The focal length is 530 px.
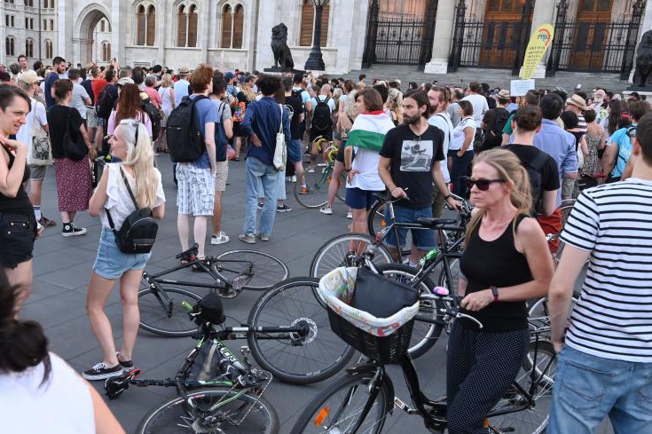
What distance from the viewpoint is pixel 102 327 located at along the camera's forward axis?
11.6ft

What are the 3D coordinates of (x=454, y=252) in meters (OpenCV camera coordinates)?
(0.93, 0.25, 3.85)

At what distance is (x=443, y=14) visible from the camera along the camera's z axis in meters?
23.6

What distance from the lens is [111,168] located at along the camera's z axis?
3461 mm

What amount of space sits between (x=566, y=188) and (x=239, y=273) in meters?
5.06

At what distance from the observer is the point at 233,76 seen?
16.9m

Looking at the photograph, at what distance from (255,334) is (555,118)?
4.11 meters

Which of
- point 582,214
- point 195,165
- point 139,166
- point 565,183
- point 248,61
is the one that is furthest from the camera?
point 248,61

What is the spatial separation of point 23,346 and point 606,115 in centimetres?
1210

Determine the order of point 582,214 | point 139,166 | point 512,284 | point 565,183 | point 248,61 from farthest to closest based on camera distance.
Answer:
point 248,61, point 565,183, point 139,166, point 512,284, point 582,214

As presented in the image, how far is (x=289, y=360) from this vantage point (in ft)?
13.4

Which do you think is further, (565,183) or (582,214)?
(565,183)

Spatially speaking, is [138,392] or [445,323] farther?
[138,392]

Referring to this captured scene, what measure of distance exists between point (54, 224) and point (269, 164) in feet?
10.0

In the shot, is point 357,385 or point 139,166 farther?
point 139,166

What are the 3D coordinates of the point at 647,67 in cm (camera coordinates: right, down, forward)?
(1013, -473, 1668)

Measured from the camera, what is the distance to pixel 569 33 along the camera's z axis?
23.2 metres

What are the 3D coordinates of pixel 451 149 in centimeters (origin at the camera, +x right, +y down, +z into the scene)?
(214, -116, 909)

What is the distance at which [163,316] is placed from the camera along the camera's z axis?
4664 mm

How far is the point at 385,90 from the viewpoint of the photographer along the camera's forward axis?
768 cm

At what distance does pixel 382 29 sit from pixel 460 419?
2556 cm

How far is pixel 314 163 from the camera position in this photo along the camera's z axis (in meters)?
12.4

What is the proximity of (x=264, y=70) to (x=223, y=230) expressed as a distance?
56.3ft
